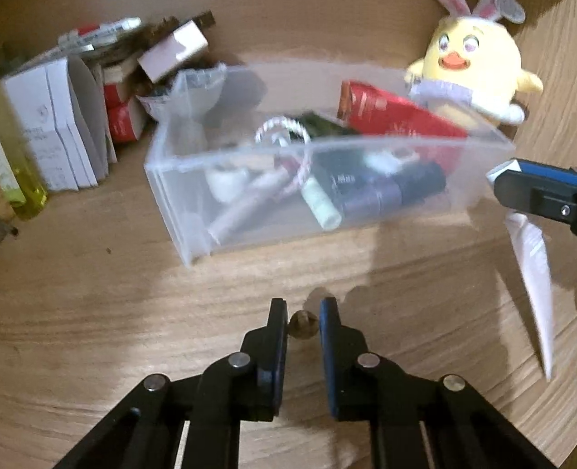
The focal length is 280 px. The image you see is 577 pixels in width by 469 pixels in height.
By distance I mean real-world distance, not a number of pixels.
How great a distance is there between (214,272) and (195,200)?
5.3cm

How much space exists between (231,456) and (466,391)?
0.064 meters

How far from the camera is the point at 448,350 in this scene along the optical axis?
0.443 ft

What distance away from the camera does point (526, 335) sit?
0.439ft

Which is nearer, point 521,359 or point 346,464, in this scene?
point 346,464

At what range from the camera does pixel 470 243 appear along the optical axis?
19.1cm

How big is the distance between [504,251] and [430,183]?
98 millimetres

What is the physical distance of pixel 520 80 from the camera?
0.221 m

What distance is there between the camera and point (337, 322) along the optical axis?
100 millimetres

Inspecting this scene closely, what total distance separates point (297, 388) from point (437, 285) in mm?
113

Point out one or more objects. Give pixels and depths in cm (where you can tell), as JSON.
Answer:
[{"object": "small brown bead", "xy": [303, 323], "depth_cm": 12.9}, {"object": "clear bin", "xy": [259, 233]}]

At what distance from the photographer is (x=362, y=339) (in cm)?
8.9

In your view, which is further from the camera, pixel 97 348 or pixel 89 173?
pixel 89 173

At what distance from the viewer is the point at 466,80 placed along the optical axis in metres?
0.254

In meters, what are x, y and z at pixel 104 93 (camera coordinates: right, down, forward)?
(-0.186, -0.139, 0.207)

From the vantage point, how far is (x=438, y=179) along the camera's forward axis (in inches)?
6.89

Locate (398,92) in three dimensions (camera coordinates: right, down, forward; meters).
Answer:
(0.126, -0.167, 0.278)
